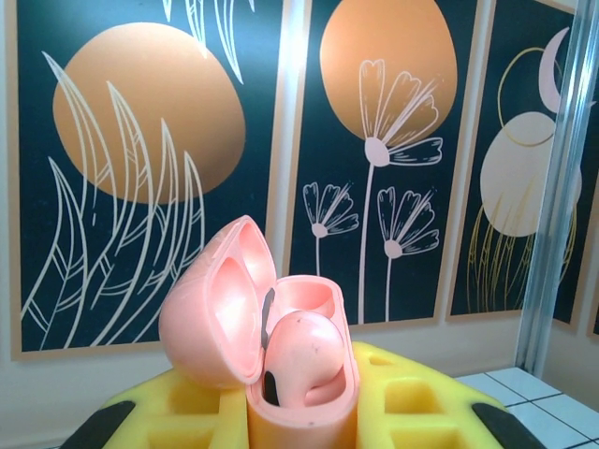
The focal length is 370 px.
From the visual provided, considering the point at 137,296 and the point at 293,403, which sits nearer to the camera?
the point at 293,403

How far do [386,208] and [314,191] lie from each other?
139 mm

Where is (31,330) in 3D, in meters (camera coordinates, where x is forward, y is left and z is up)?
(0.461, 0.335, -0.131)

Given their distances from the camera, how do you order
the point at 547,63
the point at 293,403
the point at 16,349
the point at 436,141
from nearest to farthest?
the point at 293,403 → the point at 16,349 → the point at 436,141 → the point at 547,63

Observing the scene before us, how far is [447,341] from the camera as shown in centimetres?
73.5

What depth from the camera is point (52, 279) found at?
461 millimetres

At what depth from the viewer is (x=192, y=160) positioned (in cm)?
50.2

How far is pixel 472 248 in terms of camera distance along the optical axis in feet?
2.371

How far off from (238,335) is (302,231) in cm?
51.1

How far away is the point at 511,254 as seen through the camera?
30.24 inches

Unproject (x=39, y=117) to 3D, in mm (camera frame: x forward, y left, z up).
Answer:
(430, 303, 128)

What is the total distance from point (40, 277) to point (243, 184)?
28.3 cm

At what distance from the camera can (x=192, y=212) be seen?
51.3 cm

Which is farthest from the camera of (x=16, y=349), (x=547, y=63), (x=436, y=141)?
(x=547, y=63)

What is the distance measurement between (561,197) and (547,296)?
0.209 metres

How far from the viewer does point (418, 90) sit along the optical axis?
2.035 feet

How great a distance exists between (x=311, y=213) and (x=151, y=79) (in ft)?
0.948

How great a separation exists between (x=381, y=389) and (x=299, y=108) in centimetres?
52.2

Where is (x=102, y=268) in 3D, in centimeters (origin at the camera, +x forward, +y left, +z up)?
(48.1, 25.5, -5.5)

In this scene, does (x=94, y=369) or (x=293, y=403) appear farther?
(x=94, y=369)

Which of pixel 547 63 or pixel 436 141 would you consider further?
pixel 547 63

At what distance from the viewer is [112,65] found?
449 mm

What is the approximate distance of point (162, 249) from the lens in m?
0.505
